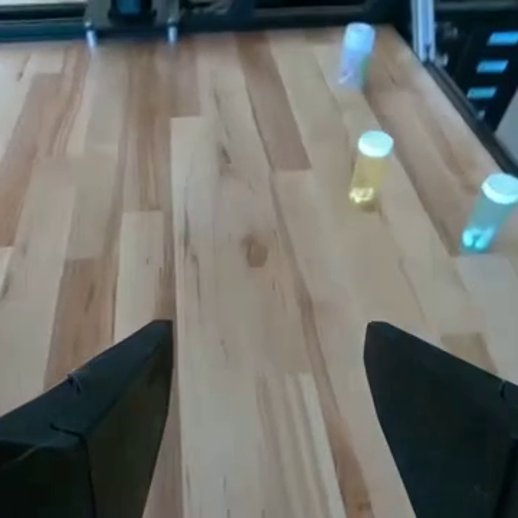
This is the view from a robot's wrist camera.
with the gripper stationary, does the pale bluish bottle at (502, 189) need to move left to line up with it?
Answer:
yes
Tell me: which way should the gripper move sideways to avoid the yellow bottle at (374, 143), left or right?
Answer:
left
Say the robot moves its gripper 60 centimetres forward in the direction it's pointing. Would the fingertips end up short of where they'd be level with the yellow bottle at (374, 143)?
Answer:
no
